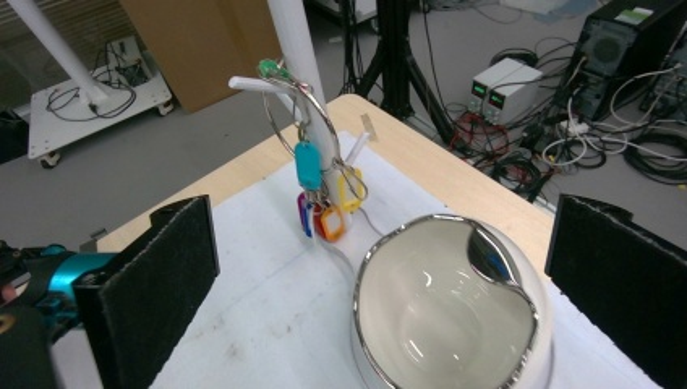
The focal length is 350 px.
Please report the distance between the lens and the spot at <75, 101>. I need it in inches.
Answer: 70.1
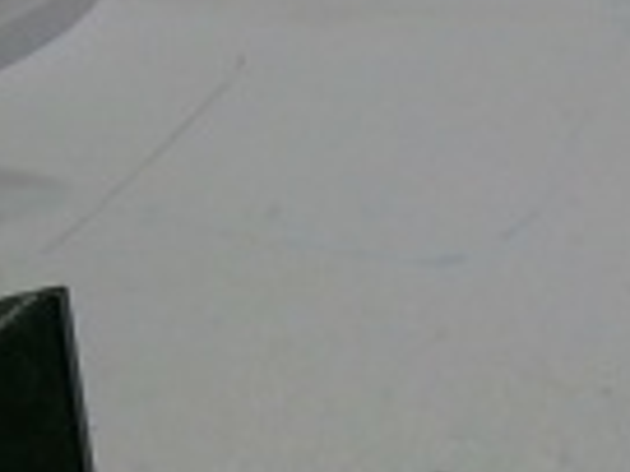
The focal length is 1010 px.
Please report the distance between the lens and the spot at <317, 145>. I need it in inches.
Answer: 12.7
